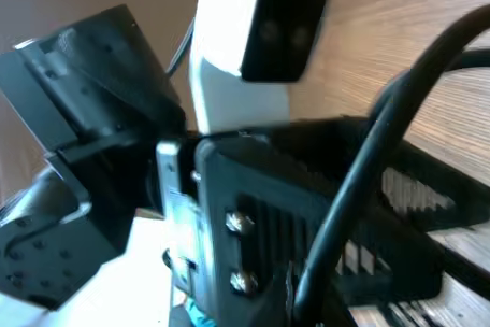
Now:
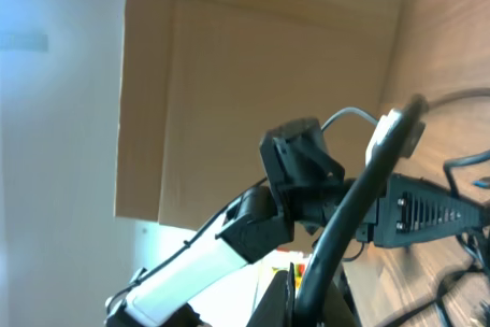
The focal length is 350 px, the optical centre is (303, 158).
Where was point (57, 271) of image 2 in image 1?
out of view
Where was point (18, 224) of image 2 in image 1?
out of view
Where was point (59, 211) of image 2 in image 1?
out of view
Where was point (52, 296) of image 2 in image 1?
out of view
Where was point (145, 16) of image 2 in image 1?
out of view
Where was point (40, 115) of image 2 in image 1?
out of view
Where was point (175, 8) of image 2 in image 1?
out of view
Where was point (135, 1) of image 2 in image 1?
out of view
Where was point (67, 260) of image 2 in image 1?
out of view
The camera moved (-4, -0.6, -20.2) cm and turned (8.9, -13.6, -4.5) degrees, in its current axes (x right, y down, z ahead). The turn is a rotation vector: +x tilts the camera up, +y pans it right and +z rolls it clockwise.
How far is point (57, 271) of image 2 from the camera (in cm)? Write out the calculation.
Same point in image 1: out of view, so can't triangulate
Depth by eye ≈ 244.8 cm
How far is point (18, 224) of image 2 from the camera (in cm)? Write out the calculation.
Same point in image 1: out of view, so can't triangulate
Depth by eye ≈ 235.2 cm
